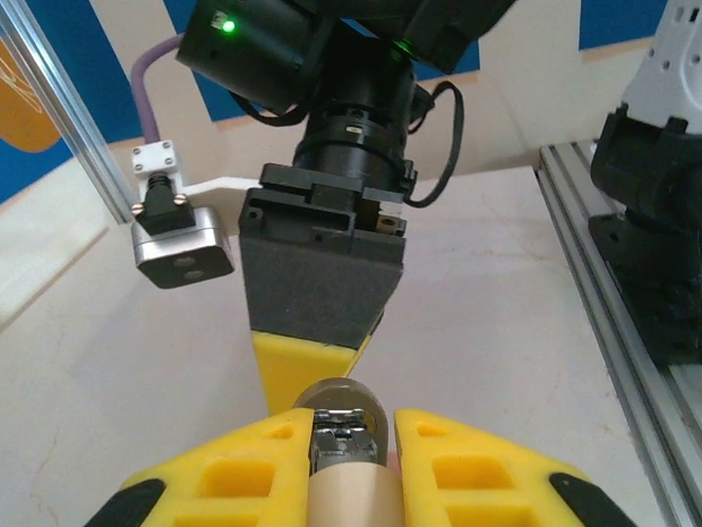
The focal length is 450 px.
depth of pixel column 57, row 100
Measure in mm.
Close to 703 mm.
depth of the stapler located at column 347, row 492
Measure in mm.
Close to 62 mm.
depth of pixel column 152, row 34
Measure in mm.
Close to 651 mm.
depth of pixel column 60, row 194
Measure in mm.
Close to 723 mm.
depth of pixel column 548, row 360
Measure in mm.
Close to 349 mm.
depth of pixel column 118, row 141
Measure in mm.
Close to 761 mm.
